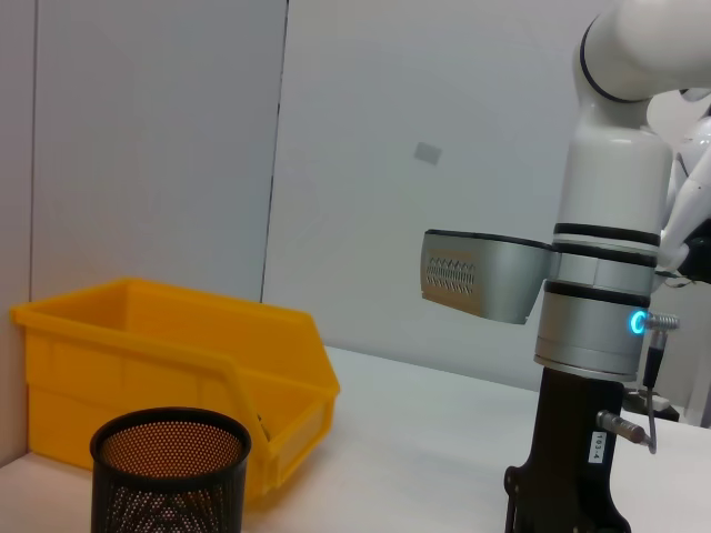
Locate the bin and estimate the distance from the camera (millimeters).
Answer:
(168,355), 464 millimeters

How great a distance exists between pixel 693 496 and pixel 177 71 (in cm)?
60.2

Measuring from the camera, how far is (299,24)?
2.715 feet

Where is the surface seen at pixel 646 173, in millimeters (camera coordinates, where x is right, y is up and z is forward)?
(171, 55, 392)

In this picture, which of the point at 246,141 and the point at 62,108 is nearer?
the point at 62,108

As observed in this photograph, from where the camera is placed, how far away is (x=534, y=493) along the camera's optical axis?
1.376 ft

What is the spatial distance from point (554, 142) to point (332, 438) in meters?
0.42

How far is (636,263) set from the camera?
0.39 metres

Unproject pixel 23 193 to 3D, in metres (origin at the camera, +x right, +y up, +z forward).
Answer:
(-0.234, 0.055, 0.493)

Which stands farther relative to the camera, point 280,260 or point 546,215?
point 280,260

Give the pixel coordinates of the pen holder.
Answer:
(170, 472)

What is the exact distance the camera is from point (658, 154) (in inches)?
15.57

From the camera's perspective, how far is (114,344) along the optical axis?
1.561 ft

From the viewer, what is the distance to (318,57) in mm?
828

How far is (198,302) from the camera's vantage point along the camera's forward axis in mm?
597

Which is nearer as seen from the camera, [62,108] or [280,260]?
[62,108]

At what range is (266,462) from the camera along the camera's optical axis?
1.492 ft

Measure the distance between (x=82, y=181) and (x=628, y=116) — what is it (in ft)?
1.33

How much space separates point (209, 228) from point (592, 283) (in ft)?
1.53
